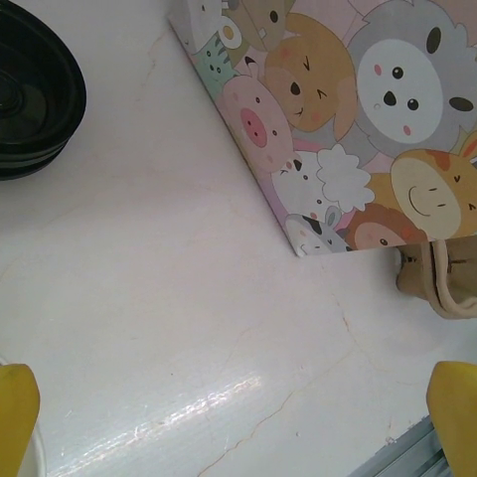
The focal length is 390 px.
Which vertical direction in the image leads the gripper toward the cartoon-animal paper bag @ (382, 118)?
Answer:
up
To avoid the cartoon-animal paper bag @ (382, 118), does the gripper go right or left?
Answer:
left
